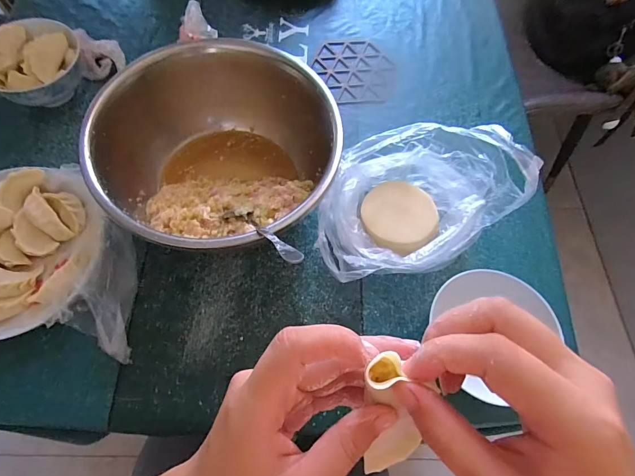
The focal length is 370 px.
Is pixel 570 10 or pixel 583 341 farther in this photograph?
pixel 583 341

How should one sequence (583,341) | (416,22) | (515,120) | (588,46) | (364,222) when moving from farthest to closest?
(583,341) > (588,46) > (416,22) > (515,120) > (364,222)

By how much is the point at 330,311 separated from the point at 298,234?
101mm

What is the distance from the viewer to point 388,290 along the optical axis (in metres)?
0.431

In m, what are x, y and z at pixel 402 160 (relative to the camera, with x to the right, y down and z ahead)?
(0.099, -0.091, 0.443)

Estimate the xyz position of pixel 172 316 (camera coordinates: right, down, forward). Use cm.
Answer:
(-15.8, 8.7, 39.9)

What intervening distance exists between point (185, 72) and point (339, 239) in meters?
0.272

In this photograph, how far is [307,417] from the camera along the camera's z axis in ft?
0.663

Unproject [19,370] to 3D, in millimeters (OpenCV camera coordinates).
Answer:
(-303, 135, 364)

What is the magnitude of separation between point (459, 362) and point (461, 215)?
0.308 metres

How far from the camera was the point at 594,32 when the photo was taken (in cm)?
96.3

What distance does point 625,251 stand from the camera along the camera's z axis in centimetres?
122.7

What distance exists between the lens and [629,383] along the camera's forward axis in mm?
1177

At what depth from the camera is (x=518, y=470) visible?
0.480 ft

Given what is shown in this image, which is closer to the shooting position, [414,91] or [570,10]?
[414,91]

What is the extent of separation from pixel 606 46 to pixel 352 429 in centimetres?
118.2

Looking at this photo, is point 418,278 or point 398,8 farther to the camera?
point 398,8

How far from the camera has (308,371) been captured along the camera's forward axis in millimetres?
175

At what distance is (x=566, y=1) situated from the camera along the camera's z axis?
973 millimetres

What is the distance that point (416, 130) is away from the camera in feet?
1.308

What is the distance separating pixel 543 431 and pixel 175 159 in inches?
18.32

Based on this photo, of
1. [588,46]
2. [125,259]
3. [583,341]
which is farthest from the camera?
[583,341]

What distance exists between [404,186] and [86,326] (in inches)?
15.20
